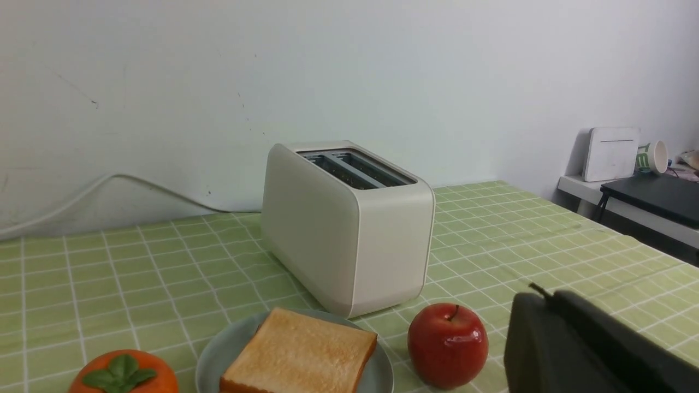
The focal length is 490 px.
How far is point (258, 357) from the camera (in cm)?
45.8
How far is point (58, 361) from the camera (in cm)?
46.3
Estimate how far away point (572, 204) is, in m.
1.373
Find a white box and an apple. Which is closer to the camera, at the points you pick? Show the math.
White box: at (609, 154), depth ≈ 137.6 cm
Apple: at (448, 344), depth ≈ 47.4 cm
Comparison: 47.4 < 137.6
Closer to the camera: apple
